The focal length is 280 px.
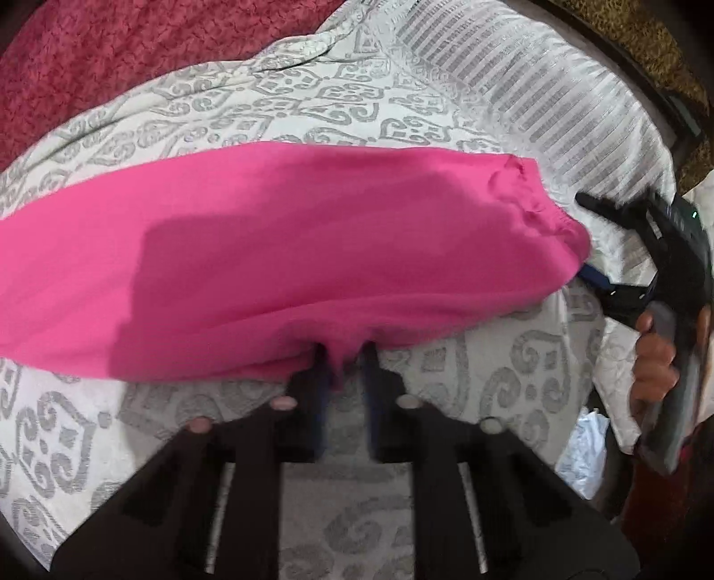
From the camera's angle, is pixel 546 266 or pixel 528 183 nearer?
pixel 546 266

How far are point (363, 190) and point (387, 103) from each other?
211 millimetres

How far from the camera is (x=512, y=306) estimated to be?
159mm

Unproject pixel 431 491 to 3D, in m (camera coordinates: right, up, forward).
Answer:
(0.019, -0.047, 0.049)

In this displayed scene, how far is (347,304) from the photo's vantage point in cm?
13.5

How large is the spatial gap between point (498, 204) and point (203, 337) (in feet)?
0.753

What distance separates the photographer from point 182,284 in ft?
0.450

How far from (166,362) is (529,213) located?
293mm

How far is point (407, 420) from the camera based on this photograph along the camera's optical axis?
0.076m

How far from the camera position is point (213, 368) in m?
0.121

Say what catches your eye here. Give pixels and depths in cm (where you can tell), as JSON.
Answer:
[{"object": "pale bedspread", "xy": [312, 102], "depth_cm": 27.4}, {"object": "dark red textured blanket", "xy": [89, 58]}]

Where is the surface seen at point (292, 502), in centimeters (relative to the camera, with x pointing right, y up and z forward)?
(-2.9, -11.2, 10.9)

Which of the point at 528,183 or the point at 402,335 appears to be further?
the point at 528,183

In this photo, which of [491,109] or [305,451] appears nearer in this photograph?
[305,451]

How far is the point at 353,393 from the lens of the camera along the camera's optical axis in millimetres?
138

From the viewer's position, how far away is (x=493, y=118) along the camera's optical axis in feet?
0.980

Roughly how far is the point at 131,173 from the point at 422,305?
248mm

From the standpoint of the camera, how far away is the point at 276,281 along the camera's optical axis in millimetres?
144
